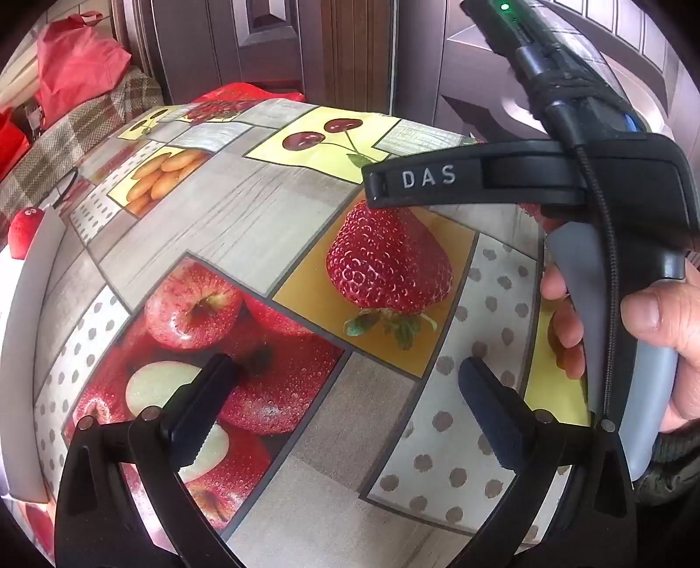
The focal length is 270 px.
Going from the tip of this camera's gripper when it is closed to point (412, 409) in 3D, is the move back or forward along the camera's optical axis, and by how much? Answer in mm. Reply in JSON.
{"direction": "back", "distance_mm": 32}

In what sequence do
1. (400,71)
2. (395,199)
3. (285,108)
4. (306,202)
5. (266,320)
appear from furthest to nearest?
(400,71) > (285,108) > (306,202) > (266,320) > (395,199)

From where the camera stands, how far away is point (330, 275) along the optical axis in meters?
0.136

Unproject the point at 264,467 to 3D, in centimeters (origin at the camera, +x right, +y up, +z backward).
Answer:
(-3.2, -7.2, -8.5)

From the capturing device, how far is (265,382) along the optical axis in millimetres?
106

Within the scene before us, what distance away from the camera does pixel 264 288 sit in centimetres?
13.2

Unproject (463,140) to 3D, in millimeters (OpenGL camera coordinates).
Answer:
(109, 135, -207)

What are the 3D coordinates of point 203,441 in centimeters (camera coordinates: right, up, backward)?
(-4.8, -5.2, -7.0)

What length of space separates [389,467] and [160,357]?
118 millimetres

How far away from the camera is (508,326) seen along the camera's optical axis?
117mm

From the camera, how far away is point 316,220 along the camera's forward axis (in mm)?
158

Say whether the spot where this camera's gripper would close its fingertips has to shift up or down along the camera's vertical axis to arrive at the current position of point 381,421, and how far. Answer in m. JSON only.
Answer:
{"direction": "down", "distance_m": 0.019}

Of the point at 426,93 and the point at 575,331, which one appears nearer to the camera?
the point at 575,331

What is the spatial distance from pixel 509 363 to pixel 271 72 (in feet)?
2.421

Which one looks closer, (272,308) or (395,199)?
(395,199)

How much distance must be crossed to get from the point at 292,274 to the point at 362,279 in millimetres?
36

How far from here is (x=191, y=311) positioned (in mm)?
125

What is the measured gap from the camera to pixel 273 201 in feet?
0.558

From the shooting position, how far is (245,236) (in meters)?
0.153

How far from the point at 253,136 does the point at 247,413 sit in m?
0.245

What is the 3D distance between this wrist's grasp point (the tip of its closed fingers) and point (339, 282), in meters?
0.037

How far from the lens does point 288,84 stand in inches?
20.05

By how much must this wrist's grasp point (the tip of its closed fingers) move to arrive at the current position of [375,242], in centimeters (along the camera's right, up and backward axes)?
(1.6, 5.9, -1.6)

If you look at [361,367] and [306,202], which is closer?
[361,367]

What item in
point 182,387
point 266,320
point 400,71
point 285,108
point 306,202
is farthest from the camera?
point 400,71

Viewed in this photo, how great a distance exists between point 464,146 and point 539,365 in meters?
0.107

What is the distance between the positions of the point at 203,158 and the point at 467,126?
1.453 feet
